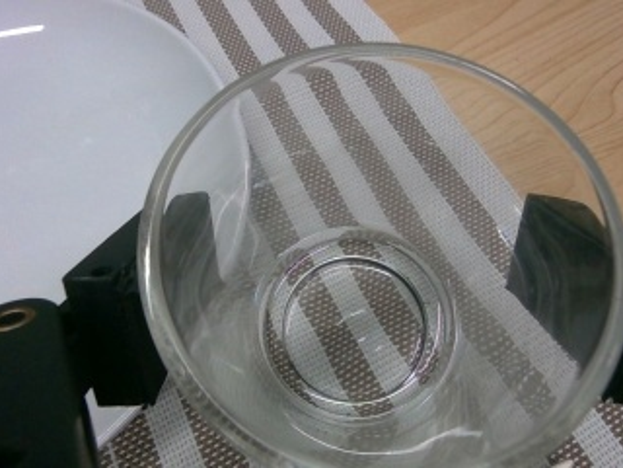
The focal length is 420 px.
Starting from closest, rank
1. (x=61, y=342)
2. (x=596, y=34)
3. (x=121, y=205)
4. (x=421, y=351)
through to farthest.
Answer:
1. (x=61, y=342)
2. (x=421, y=351)
3. (x=121, y=205)
4. (x=596, y=34)

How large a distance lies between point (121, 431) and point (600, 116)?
0.718 feet

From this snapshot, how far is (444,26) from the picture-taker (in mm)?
199

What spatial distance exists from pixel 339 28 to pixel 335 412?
0.17 meters

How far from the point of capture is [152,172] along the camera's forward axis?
0.540 ft

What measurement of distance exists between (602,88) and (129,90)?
0.673ft

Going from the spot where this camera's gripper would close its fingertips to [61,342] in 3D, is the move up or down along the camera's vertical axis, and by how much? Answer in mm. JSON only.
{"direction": "down", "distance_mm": 21}

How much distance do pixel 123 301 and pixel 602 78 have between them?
21.3 centimetres

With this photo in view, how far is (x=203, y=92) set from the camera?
0.537 ft

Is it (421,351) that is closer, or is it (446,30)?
(421,351)

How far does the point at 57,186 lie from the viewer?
0.544 feet

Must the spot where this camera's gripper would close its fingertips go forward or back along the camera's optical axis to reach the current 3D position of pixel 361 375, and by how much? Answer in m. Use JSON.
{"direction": "forward", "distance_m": 0.022}

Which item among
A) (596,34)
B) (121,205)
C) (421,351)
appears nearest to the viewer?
(421,351)

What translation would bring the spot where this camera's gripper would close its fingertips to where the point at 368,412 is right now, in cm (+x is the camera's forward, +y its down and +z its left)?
(1.6, 5.7, -0.5)

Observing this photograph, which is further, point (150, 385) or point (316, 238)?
point (316, 238)

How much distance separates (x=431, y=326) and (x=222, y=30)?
16.3cm

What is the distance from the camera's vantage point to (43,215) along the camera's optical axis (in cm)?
16.1

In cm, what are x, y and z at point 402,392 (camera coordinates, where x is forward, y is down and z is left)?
(12.6, 4.8, -2.7)

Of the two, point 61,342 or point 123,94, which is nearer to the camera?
point 61,342

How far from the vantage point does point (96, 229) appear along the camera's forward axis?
15.8cm

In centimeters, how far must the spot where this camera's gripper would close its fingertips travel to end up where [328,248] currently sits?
4.6

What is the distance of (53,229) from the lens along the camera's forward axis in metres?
0.16

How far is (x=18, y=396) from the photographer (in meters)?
0.06

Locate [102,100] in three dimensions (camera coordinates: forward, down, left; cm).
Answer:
(17.8, -5.5, 8.5)

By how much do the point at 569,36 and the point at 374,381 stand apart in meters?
0.19

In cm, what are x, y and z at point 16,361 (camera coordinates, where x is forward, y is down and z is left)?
(6.2, 1.8, 4.1)

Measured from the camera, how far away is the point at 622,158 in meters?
0.17
